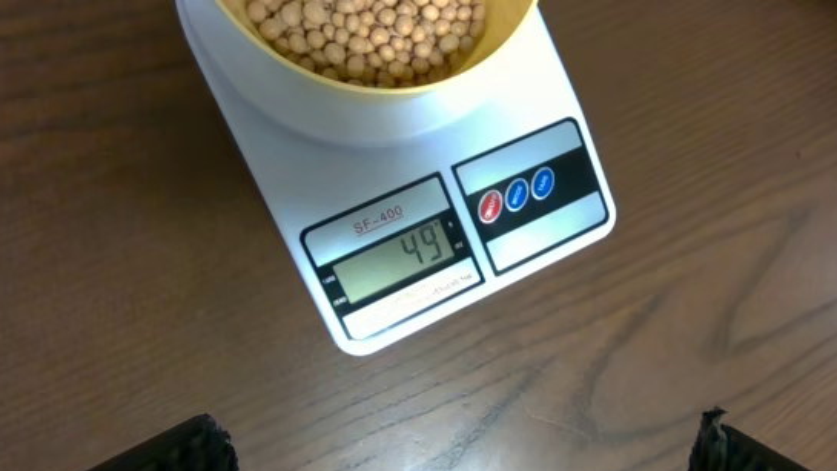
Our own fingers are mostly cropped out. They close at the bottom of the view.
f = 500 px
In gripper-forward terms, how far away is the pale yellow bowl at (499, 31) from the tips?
0.130 m forward.
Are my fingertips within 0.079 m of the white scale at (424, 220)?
No
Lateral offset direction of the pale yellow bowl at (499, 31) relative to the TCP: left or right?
Right.
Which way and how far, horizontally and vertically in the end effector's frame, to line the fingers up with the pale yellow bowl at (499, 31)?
0.013 m right / 0.073 m up.
